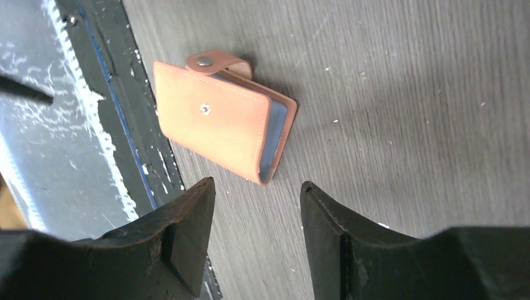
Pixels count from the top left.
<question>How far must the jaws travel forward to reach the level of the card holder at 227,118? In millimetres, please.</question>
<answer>About 56 millimetres.</answer>
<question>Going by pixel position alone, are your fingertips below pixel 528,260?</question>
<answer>No.</answer>
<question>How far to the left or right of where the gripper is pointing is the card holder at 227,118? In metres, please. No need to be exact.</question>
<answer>0.02 metres left or so.</answer>
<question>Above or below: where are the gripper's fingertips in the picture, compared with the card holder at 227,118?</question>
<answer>In the picture, the gripper's fingertips are below the card holder at 227,118.</answer>
